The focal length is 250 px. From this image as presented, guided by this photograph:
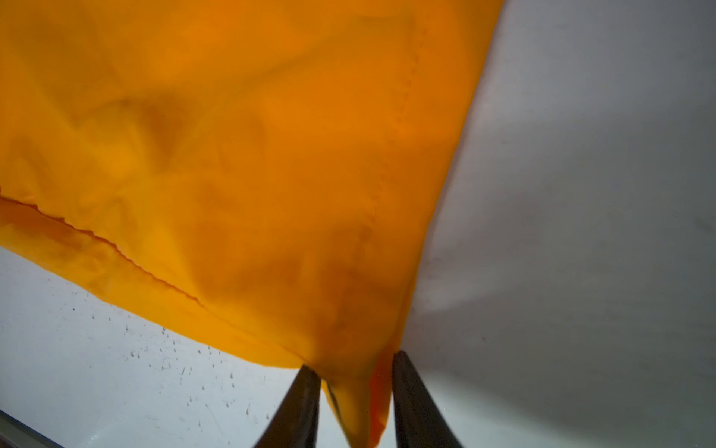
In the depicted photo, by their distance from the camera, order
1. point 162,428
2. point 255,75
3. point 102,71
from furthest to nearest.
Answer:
point 162,428 > point 102,71 > point 255,75

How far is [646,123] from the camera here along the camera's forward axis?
69mm

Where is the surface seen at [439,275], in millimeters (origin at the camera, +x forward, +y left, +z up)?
(94, -31, -20)

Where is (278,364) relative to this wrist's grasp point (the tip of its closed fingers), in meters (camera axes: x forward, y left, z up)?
(0.030, 0.038, -0.016)

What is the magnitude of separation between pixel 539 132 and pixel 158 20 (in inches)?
6.03

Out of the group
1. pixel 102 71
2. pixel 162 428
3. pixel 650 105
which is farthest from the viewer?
pixel 162 428

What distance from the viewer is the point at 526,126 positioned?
78 mm

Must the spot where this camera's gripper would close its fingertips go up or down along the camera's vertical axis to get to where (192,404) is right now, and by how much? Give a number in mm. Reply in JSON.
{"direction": "down", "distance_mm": 56}

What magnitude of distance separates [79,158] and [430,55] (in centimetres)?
18.0

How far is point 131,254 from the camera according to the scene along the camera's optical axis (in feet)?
0.457

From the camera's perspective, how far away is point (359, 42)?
0.265 feet

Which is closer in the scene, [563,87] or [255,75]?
[563,87]

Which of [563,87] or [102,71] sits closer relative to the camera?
[563,87]

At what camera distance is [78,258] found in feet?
0.515

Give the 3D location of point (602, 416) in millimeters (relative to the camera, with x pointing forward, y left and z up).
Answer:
(83, -82, -61)

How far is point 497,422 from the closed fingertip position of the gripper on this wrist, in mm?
58

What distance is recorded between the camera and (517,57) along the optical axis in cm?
7.6

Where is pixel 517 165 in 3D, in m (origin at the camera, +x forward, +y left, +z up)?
(0.080, -0.051, 0.016)

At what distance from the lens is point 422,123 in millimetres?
83

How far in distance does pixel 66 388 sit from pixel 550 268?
1.151ft

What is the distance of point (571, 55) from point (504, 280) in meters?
0.067

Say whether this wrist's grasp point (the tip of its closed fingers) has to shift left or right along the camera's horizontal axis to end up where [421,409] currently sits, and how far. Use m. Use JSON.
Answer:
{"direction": "right", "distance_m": 0.018}

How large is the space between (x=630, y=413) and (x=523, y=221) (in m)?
0.067

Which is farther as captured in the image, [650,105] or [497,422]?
[497,422]

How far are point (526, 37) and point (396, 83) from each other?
3.9cm

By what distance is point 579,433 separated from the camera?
0.086m

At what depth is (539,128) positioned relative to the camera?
0.252 ft
